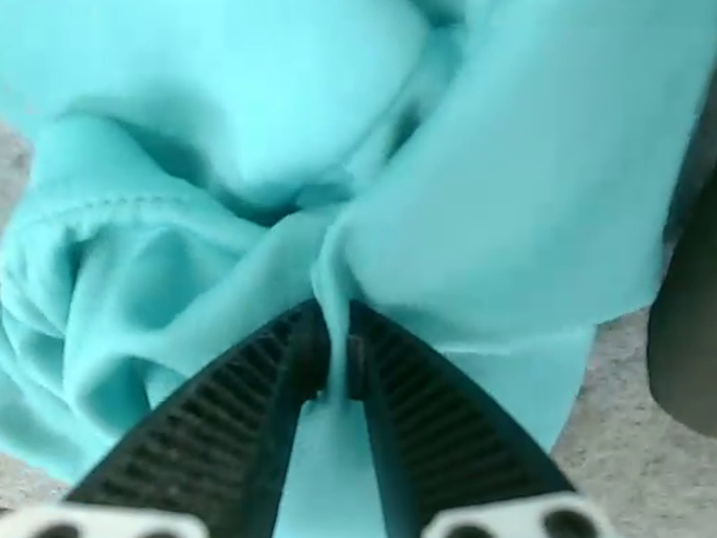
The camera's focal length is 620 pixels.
How far does the surface at (251,433) lie from the point of view of this shot?
(a) 31 cm
(b) 10 cm
(c) 14 cm
(d) 21 cm
(b) 10 cm
How far does the surface at (171,61) lie from the point of view of this shot?
(a) 8 cm
(b) 22 cm
(c) 11 cm
(d) 16 cm
(c) 11 cm
How far does the surface at (171,531) lie from the point of view of this shot?
(a) 17 cm
(b) 3 cm
(c) 37 cm
(d) 8 cm
(d) 8 cm
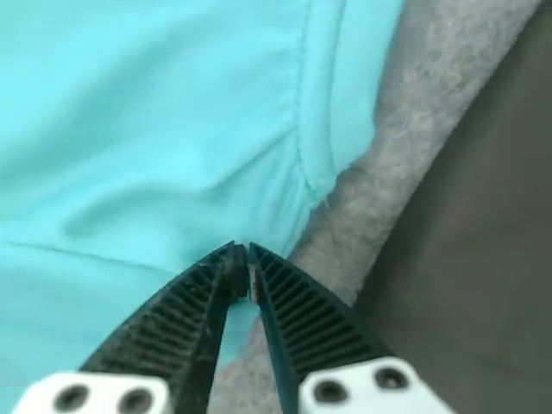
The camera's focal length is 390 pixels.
How far does the surface at (139,238) lie from the point of view of this shot?
(a) 5 cm
(b) 13 cm
(c) 8 cm
(b) 13 cm
How far does the surface at (419,66) lie from the point of view of this shot?
(a) 13 cm
(b) 28 cm
(c) 19 cm
(a) 13 cm
How far does the surface at (53,143) lie from the point of view of this shot?
(a) 26 cm
(b) 13 cm
(b) 13 cm
